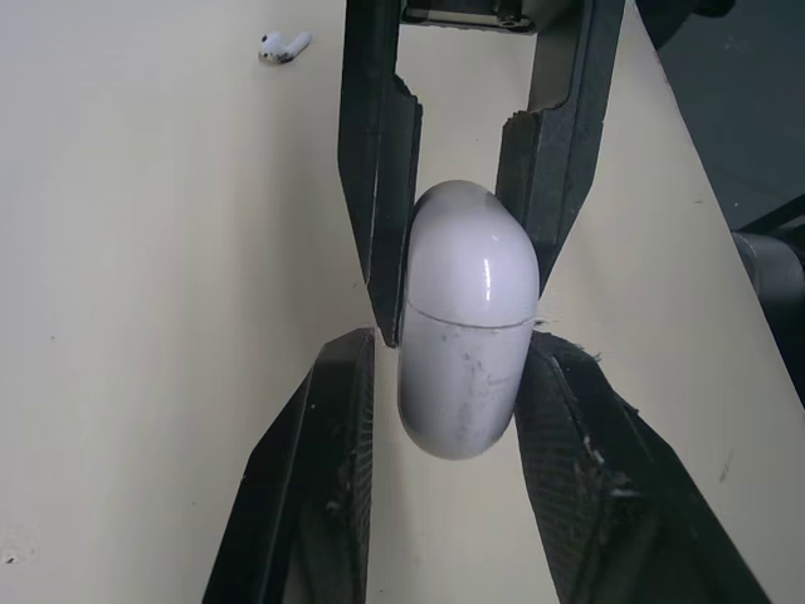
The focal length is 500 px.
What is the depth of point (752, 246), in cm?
36.8
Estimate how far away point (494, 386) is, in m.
0.073
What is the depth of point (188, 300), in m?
0.207
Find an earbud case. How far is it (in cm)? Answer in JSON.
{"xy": [463, 330], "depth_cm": 7.0}
